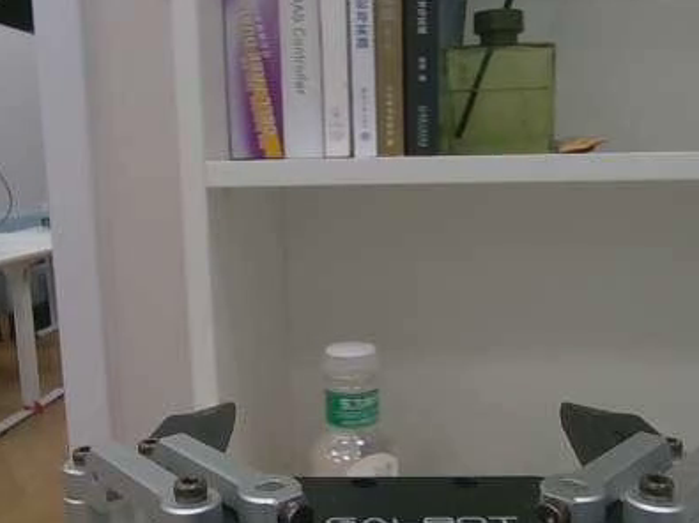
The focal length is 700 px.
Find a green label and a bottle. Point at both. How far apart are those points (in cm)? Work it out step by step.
Green label: pixel (347, 410), depth ≈ 51.2 cm
Bottle: pixel (351, 449), depth ≈ 51.3 cm
Offset in the image plane ≈ 2.9 cm
Depth offset = 51.3 - 51.2 = 0.1 cm
Straight-line distance = sqrt(offset in the image plane^2 + depth offset^2) = sqrt(2.9^2 + 0.1^2) = 2.9 cm
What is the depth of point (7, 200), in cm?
478.6
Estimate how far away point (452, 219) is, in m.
0.70
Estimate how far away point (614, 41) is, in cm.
66.4
